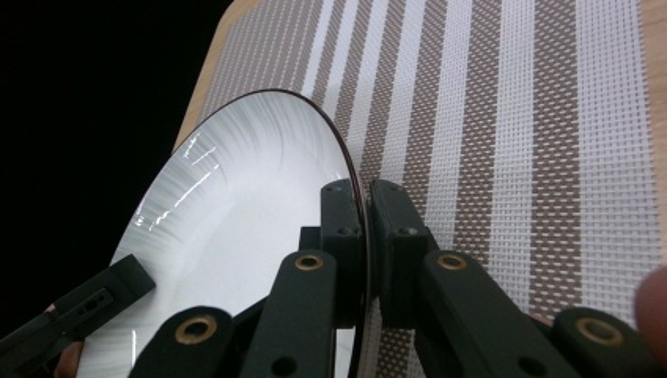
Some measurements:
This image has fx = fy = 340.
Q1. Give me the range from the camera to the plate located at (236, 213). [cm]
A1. ~18.3 cm

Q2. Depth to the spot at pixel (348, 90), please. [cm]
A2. ~17.4 cm

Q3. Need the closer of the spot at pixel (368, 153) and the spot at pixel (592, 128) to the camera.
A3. the spot at pixel (592, 128)

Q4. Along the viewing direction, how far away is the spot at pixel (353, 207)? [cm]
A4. ~8.4 cm

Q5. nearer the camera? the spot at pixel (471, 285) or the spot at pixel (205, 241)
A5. the spot at pixel (471, 285)

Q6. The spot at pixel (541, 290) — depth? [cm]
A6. ~8.9 cm

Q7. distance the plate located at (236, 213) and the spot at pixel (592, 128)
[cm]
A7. ~15.5 cm

